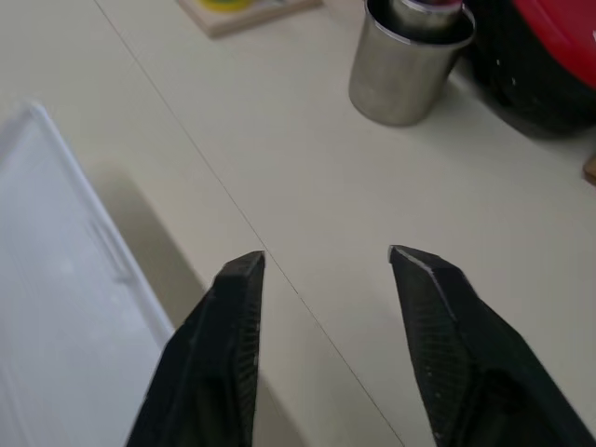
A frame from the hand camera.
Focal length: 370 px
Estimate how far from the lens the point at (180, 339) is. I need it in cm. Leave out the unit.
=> 6.5
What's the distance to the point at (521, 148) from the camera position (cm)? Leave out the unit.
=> 29.2
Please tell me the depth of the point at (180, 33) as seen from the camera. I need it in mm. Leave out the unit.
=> 324
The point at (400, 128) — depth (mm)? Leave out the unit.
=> 290
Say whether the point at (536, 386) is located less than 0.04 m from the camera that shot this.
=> Nope
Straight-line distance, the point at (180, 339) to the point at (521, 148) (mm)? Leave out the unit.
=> 316
